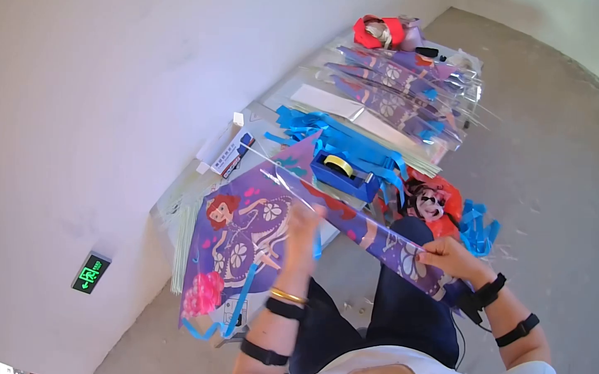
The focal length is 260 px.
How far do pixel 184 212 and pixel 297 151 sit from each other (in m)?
0.57

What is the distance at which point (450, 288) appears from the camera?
0.41m

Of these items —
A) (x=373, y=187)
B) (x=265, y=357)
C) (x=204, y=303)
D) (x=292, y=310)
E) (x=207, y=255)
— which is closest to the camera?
(x=265, y=357)

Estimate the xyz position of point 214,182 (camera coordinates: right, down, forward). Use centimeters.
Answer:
(-37.0, -1.9, 106.9)

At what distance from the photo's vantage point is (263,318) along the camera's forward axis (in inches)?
15.14

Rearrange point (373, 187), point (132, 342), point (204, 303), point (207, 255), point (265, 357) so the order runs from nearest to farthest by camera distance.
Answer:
point (265, 357)
point (373, 187)
point (204, 303)
point (207, 255)
point (132, 342)

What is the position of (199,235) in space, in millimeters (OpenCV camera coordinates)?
(-397, 190, 949)

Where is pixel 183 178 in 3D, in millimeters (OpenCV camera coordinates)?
(-575, -43, 1183)

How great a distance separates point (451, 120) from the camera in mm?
756

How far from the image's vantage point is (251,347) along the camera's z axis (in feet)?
1.18

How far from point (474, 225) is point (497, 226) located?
14.0 cm

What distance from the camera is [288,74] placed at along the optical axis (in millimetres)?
1258

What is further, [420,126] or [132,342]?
[132,342]

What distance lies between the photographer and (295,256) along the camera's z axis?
0.43 m

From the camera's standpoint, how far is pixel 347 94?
983 mm

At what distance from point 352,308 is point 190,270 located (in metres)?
0.72

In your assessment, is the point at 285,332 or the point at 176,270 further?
the point at 176,270

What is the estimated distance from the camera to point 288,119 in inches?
41.94

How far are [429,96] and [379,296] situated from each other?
2.288 ft

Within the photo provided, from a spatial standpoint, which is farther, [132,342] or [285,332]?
[132,342]

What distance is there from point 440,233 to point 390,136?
48.5 cm

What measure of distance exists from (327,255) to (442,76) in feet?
2.98

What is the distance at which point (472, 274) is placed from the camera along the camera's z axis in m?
0.35
